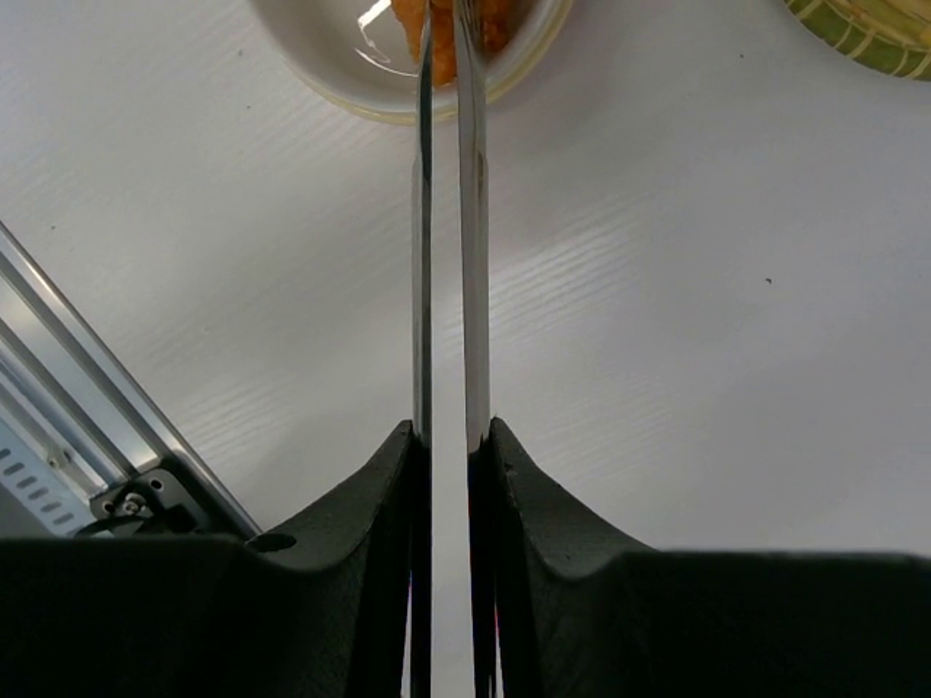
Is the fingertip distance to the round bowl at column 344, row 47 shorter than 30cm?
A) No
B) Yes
B) Yes
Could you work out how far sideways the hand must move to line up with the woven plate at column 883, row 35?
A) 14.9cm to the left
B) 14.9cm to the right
B) 14.9cm to the right
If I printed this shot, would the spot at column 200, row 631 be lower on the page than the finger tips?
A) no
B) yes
B) yes
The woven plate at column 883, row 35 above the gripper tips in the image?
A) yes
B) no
A) yes
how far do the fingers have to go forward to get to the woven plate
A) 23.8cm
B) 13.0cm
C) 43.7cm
B) 13.0cm
